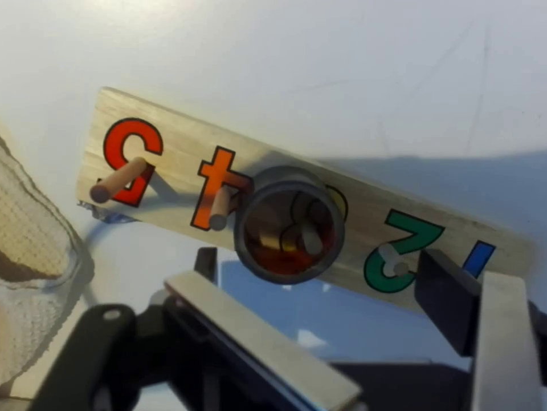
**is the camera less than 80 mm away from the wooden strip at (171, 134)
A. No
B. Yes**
A.

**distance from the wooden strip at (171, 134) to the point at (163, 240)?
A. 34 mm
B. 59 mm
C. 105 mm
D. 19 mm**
B.

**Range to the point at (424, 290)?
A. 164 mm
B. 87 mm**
A.

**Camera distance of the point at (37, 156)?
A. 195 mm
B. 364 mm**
A.

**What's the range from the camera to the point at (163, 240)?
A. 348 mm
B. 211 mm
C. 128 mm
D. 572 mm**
B.

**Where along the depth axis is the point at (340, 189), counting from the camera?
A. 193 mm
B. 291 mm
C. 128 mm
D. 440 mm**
A.

